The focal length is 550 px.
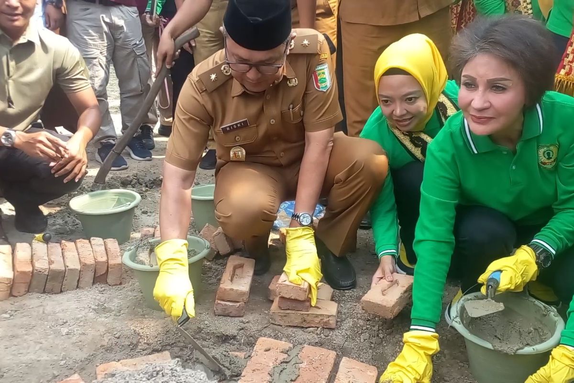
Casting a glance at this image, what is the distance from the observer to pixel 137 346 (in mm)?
2258

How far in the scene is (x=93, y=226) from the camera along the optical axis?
3.04 metres

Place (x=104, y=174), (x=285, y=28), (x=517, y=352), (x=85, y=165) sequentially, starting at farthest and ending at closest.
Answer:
(x=104, y=174) → (x=85, y=165) → (x=285, y=28) → (x=517, y=352)

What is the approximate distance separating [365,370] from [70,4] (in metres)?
3.49

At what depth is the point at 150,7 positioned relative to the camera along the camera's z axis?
4629 mm

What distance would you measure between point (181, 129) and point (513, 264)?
4.72 ft

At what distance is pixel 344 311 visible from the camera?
248 cm

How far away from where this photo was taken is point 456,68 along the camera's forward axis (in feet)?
6.58

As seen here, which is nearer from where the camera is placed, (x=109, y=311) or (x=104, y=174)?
(x=109, y=311)

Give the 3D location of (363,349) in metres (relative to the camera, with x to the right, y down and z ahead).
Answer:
(0.32, 0.65, 2.25)

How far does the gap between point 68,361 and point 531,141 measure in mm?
1967

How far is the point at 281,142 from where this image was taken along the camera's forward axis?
105 inches

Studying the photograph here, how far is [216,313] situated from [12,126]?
5.64 feet

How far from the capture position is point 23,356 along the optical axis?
2205mm

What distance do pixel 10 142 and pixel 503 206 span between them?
2520 mm

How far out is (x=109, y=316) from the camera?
2.47m

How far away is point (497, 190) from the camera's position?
7.03ft

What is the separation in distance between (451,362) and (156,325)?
4.07 ft

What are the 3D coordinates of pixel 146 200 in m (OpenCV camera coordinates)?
(-0.98, 0.06, 3.81)

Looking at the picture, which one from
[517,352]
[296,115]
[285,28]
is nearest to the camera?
[517,352]

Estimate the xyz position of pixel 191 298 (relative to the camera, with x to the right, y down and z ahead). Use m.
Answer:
(-0.37, 0.41, 2.13)

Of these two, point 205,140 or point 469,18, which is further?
point 469,18

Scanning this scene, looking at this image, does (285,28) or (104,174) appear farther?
(104,174)
